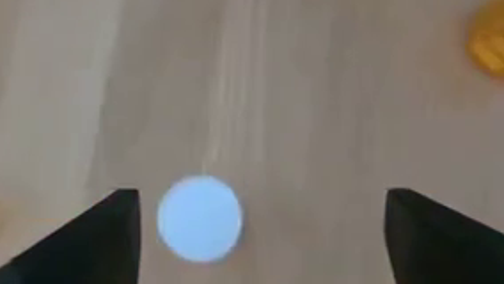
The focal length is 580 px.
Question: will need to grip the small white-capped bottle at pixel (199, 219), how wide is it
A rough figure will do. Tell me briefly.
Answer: The small white-capped bottle at pixel (199, 219) is approximately 1 inch in width.

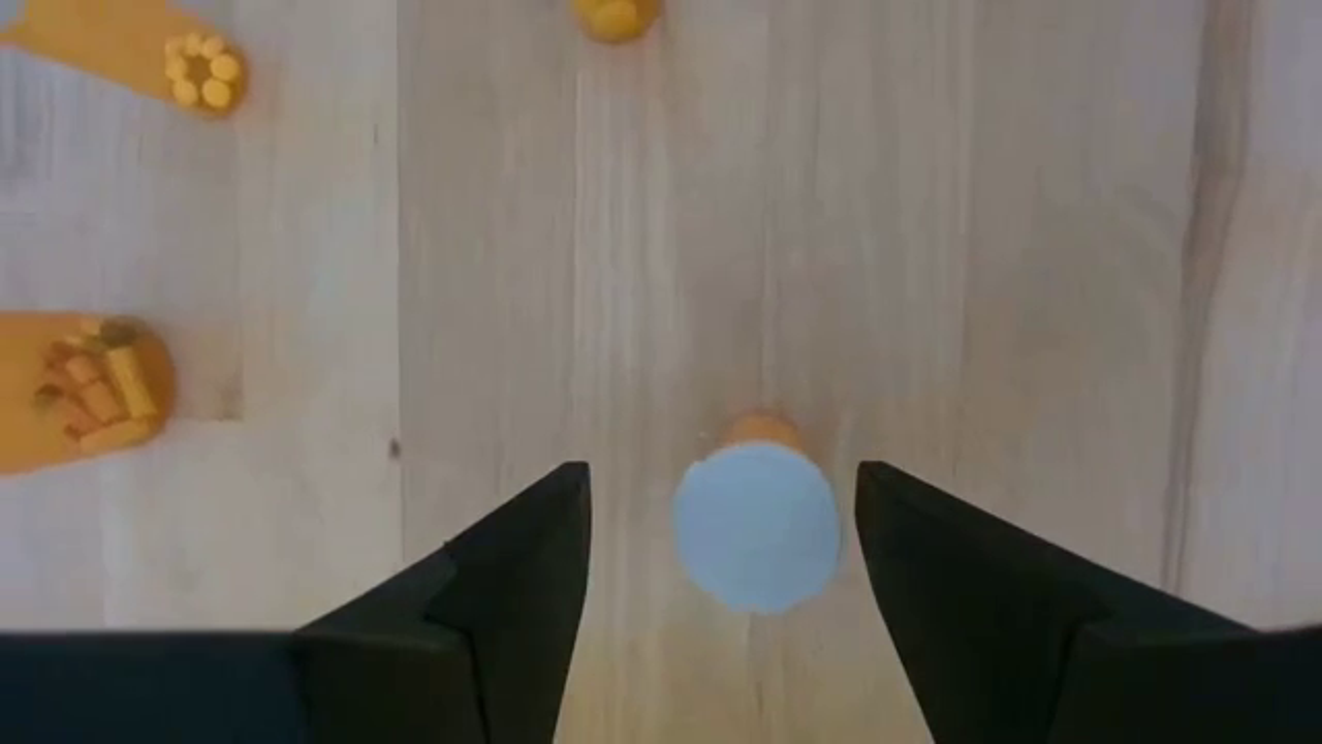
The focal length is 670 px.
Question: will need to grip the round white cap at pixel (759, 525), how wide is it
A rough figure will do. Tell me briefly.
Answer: The round white cap at pixel (759, 525) is approximately 1 inch in width.

